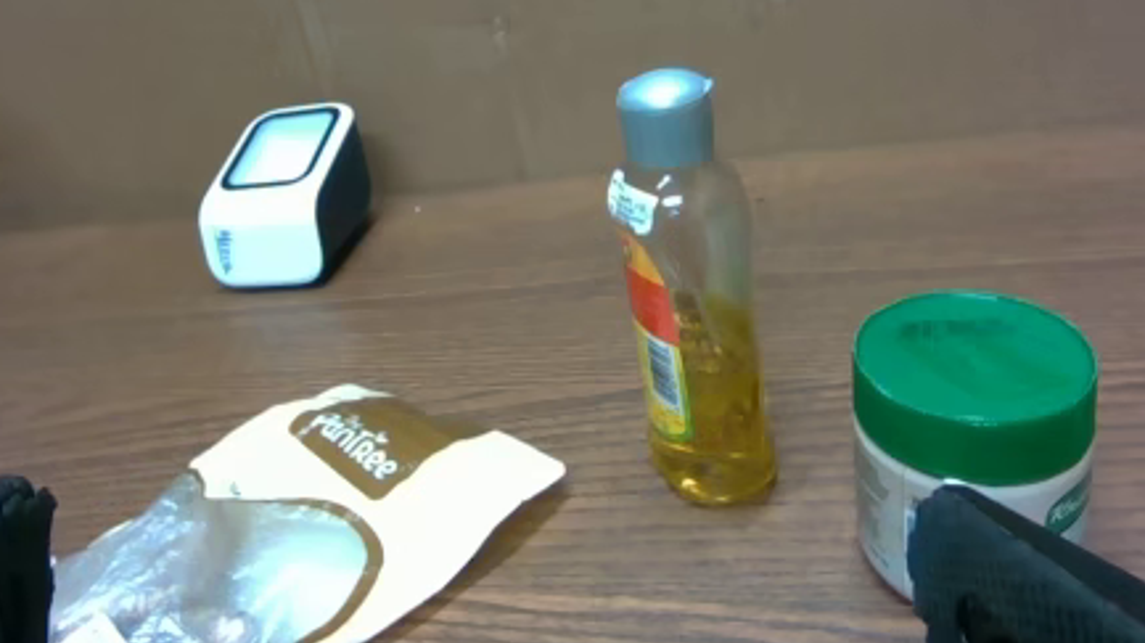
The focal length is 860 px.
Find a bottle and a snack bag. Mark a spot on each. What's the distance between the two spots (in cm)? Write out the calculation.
Bottle: at (678, 191), depth ≈ 28.5 cm
Snack bag: at (331, 514), depth ≈ 34.3 cm
Difference across the image ≈ 18.0 cm
Depth difference = 34.3 − 28.5 = 5.8 cm
Distance = √(difference across the image² + depth difference²) = √(18.0² + 5.8²) = 18.9 cm
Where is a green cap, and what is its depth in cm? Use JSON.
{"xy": [971, 361], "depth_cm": 25.3}
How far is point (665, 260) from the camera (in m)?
0.295
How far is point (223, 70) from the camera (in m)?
0.684
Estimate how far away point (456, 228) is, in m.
0.609
